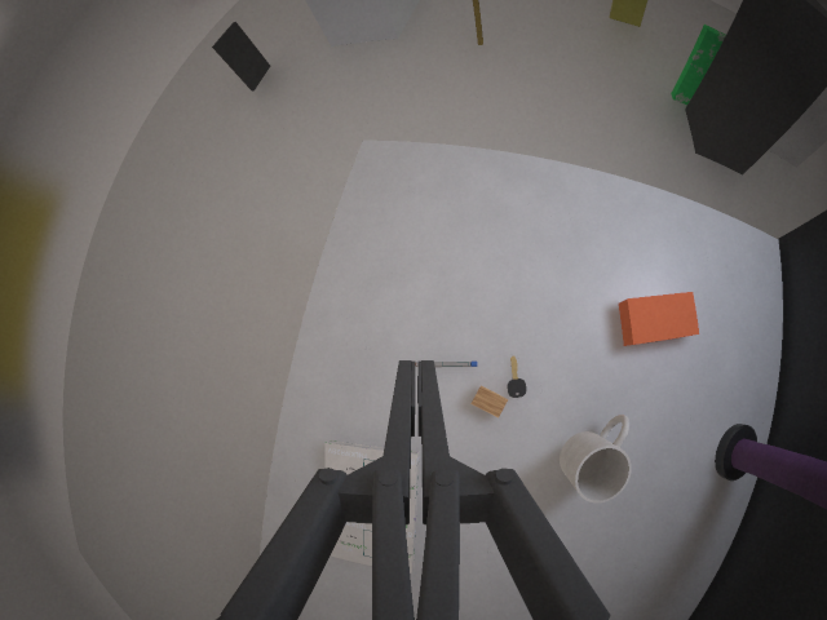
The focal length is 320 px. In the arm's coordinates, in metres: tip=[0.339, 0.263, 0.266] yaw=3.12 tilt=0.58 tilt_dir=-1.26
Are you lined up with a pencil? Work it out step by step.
Pencil: pixel (454, 363)
Where the gripper would land: (463, 369)
Error right in the picture ≈ -0.012 m
Error up in the picture ≈ 0.008 m
Picture right, in the arm's axes = (cos(yaw), sin(yaw)) = (cos(3.12), sin(3.12)) = (-1.000, 0.022)
Picture up, in the arm's axes = (-sin(yaw), cos(yaw)) = (-0.022, -1.000)
Move = error right × picture right + error up × picture up = -0.012 × (-1.000, 0.022) + 0.008 × (-0.022, -1.000) = (0.012, -0.008) m
New position = tip + move = (0.339, 0.263) + (0.012, -0.008) = (0.351, 0.255) m
Length of the move = √(0.012² + (-0.008)²) = 0.014 m
Lined up (within 0.02 m)? 0.014 < 0.02, so yes
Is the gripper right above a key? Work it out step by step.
Key: pixel (516, 381)
Where the gripper would land: (463, 369)
Error right in the picture ≈ 0.068 m
Error up in the picture ≈ -0.019 m
Picture right, in the arm's axes = (cos(yaw), sin(yaw)) = (cos(3.12), sin(3.12)) = (-1.000, 0.022)
Picture up, in the arm's axes = (-sin(yaw), cos(yaw)) = (-0.022, -1.000)
Move = error right × picture right + error up × picture up = 0.068 × (-1.000, 0.022) + (-0.019) × (-0.022, -1.000) = (-0.068, 0.020) m
New position = tip + move = (0.339, 0.263) + (-0.068, 0.020) = (0.271, 0.283) m
Length of the move = √((-0.068)² + 0.020²) = 0.071 m
Lined up (within 0.02 m)? 0.071 ≥ 0.02, so no
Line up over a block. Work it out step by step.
Block: pixel (489, 401)
Where the gripper would land: (463, 369)
Error right in the picture ≈ 0.033 m
Error up in the picture ≈ -0.041 m
Picture right, in the arm's axes = (cos(yaw), sin(yaw)) = (cos(3.12), sin(3.12)) = (-1.000, 0.022)
Picture up, in the arm's axes = (-sin(yaw), cos(yaw)) = (-0.022, -1.000)
Move = error right × picture right + error up × picture up = 0.033 × (-1.000, 0.022) + (-0.041) × (-0.022, -1.000) = (-0.032, 0.042) m
New position = tip + move = (0.339, 0.263) + (-0.032, 0.042) = (0.307, 0.305) m
Length of the move = √((-0.032)² + 0.042²) = 0.053 m
Lined up to begin with (within 0.02 m)? 0.053 ≥ 0.02, so no
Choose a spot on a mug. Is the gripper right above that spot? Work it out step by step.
Mug: pixel (601, 465)
Where the gripper would land: (463, 369)
Error right in the picture ≈ 0.191 m
Error up in the picture ≈ -0.141 m
Picture right, in the arm's axes = (cos(yaw), sin(yaw)) = (cos(3.12), sin(3.12)) = (-1.000, 0.022)
Picture up, in the arm's axes = (-sin(yaw), cos(yaw)) = (-0.022, -1.000)
Move = error right × picture right + error up × picture up = 0.191 × (-1.000, 0.022) + (-0.141) × (-0.022, -1.000) = (-0.188, 0.145) m
New position = tip + move = (0.339, 0.263) + (-0.188, 0.145) = (0.151, 0.408) m
Length of the move = √((-0.188)² + 0.145²) = 0.237 m
Lined up (within 0.02 m)? 0.237 ≥ 0.02, so no
